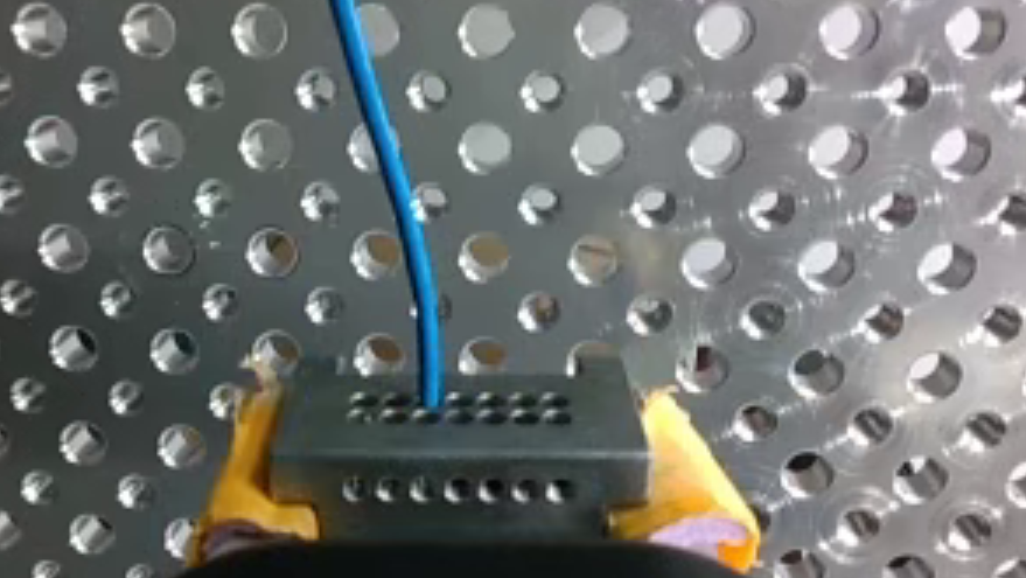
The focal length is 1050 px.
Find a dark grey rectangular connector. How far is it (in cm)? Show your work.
Location: (513, 464)
Edge pixels: (274, 448), (646, 448)
Size in pixels = 646 − 274 = 372 px
Actual size ≈ 4.4 cm
Distance = focal length × actual size / size in pixels = 1050 × 4.4 / 372 = 12.4 cm
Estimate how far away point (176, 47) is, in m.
0.19
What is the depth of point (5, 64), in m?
0.19
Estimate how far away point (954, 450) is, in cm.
19.4
